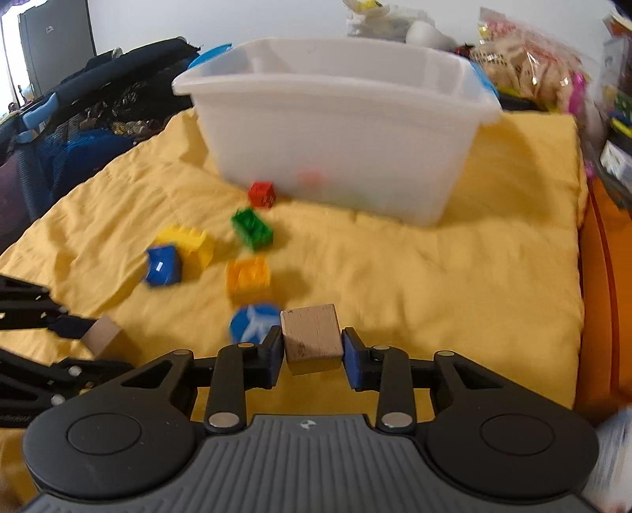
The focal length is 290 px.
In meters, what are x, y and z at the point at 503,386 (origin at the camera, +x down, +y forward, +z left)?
(0.032, 0.063, -0.051)

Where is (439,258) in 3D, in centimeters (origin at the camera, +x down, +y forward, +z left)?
(-0.8, 24.1, -10.8)

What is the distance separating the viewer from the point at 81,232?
10.68 inches

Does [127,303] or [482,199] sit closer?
[127,303]

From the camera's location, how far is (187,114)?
419mm

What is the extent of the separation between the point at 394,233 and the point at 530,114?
30.8 centimetres

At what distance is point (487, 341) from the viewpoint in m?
0.184

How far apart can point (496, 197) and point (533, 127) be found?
0.472 feet

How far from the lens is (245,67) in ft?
0.951

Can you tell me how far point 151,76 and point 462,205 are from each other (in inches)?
27.11

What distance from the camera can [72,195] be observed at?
0.316 meters

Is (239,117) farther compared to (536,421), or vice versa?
(239,117)

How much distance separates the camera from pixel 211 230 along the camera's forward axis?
0.870 feet

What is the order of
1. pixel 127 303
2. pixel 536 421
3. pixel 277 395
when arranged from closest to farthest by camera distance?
1. pixel 536 421
2. pixel 277 395
3. pixel 127 303

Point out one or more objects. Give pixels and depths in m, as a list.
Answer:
- round blue disc [253,322]: 0.198 m

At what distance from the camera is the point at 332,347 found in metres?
0.132

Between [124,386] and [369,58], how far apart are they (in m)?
0.369

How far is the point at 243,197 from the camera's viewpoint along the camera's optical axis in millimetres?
295
